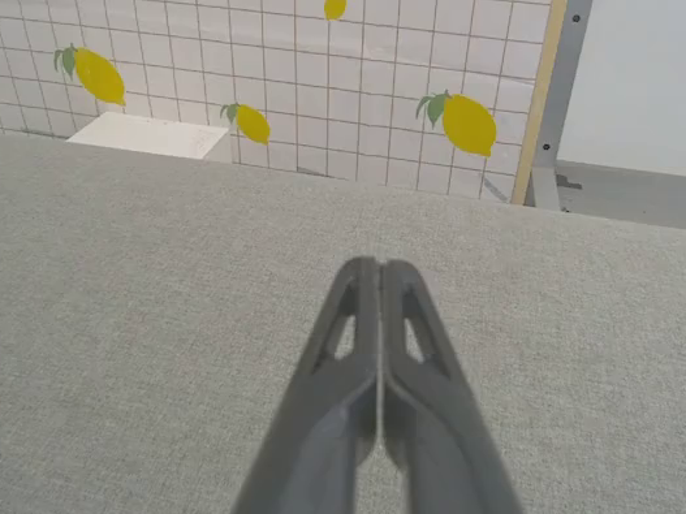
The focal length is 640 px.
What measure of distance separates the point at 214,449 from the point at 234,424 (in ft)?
0.046

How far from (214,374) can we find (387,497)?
0.324ft

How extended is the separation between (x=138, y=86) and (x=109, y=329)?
79.4 cm

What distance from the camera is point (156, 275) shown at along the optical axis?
0.357m

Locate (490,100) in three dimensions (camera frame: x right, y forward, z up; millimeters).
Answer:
(212, 897, 223)

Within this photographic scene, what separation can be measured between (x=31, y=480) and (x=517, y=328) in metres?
0.232

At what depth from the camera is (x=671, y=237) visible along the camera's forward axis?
432mm

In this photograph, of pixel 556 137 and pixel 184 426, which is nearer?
pixel 184 426

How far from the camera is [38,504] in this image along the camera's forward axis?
248 millimetres

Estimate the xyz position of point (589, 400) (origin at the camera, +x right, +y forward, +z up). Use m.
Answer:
(0.113, 0.296, -0.065)

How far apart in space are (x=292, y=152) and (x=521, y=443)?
800 mm

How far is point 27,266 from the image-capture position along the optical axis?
1.178 feet

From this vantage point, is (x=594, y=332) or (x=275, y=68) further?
(x=275, y=68)

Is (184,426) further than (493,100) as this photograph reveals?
No

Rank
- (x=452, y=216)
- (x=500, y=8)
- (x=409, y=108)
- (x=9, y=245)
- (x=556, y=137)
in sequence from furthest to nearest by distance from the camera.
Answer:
(x=556, y=137), (x=409, y=108), (x=500, y=8), (x=452, y=216), (x=9, y=245)

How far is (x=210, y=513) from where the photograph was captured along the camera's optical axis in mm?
247

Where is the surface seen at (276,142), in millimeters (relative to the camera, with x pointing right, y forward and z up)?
(-103, 1020, 184)

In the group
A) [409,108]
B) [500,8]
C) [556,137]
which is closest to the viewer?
[500,8]

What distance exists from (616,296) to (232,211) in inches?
9.42

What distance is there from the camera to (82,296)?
0.340m

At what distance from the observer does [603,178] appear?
112.2 centimetres

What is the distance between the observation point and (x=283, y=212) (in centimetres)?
42.2

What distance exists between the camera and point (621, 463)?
0.270 metres
